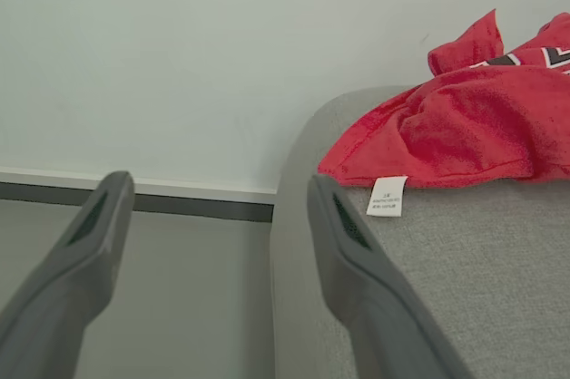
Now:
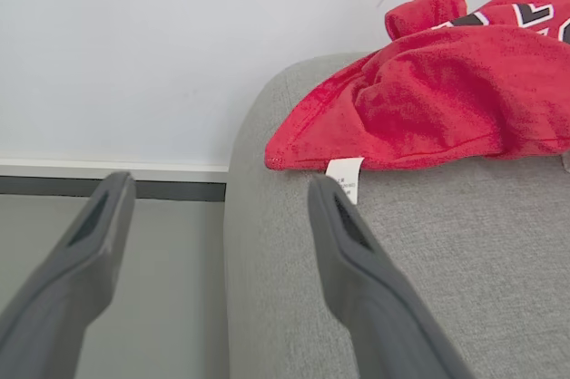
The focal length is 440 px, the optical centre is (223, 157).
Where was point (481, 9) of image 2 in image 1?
[514, 51]
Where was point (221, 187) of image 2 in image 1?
[269, 208]
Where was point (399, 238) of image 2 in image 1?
[438, 246]
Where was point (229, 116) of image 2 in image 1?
[277, 141]
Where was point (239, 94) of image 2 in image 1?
[288, 121]
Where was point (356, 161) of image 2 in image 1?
[400, 180]
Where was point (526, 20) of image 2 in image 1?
[554, 62]
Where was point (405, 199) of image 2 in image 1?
[444, 213]
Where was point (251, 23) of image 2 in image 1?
[303, 56]
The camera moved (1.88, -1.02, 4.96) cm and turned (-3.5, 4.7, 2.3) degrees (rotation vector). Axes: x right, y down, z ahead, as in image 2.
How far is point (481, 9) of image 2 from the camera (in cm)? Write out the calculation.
In image 1: (514, 51)
Lens distortion: too large to triangulate
Estimated depth ≈ 25.7 cm
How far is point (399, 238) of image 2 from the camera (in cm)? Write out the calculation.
In image 1: (438, 246)
Lens distortion: small
Corrected for the turn = (438, 246) rotated by (3.5, -4.7, -2.3) degrees = (396, 208)
Disparity in y = 208 − 238 = -30 px
Pixels from centre = 208 − 157 = 51 px
Depth = (focal length × move down − pixels from centre × move ahead) ÷ disparity = (440 × (-1.02) − 51 × 4.96) ÷ (-30) = (-448.8 − 252.96) ÷ (-30) = -701.76 ÷ (-30) = 23.4 cm
